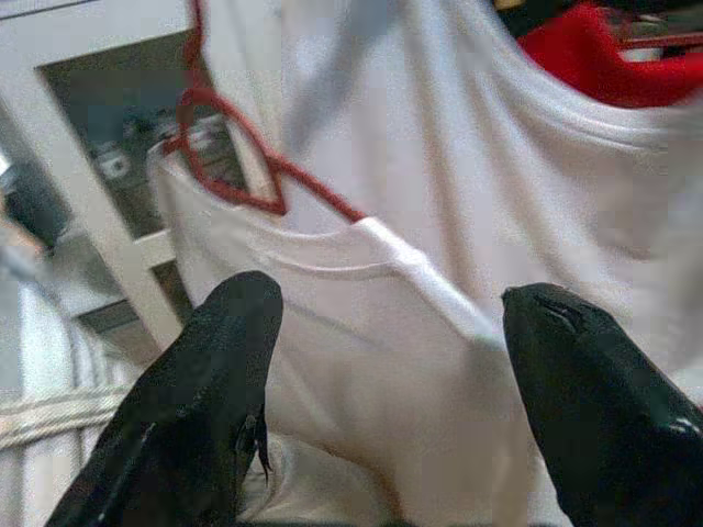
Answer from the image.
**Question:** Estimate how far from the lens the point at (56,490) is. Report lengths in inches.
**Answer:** 5.3in

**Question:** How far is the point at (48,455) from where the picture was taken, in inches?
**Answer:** 5.2in

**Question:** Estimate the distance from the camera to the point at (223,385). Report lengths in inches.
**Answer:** 2.6in

